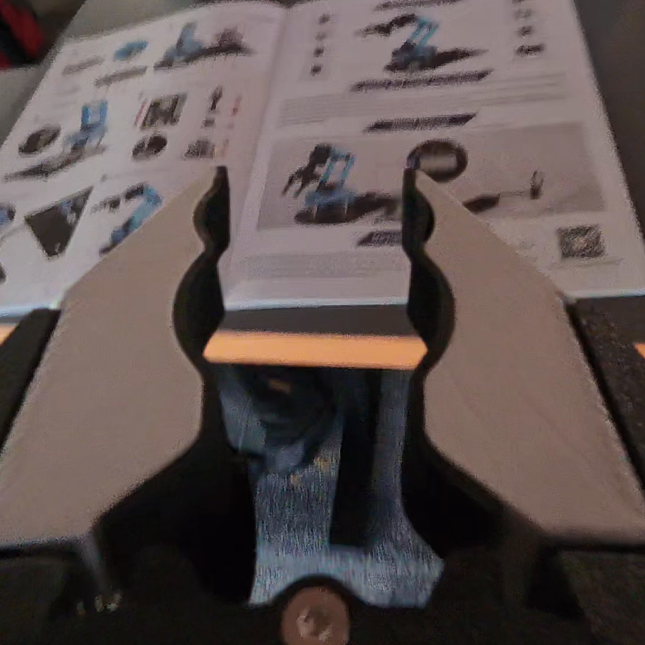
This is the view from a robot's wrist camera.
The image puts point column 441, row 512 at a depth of 3 inches.
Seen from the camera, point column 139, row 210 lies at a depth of 14 inches.
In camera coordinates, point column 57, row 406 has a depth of 3 inches.
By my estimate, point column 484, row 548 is 3 inches from the camera.
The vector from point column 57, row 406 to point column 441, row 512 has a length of 2 inches.
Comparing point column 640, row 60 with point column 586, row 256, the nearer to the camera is point column 586, row 256.
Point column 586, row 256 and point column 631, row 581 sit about 10 inches from each other.
